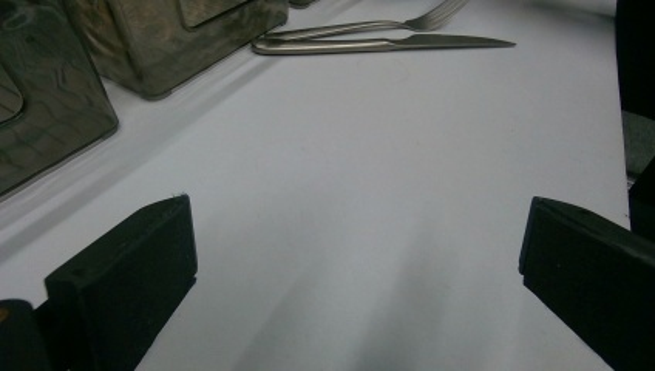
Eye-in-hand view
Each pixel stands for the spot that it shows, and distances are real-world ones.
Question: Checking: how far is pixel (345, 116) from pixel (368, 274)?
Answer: 10.7 cm

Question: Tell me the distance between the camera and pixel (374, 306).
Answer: 13.7 cm

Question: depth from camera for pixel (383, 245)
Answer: 15.6 cm

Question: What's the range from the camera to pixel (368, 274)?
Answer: 14.5 cm

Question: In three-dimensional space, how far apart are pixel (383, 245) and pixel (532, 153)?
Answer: 12.3 cm

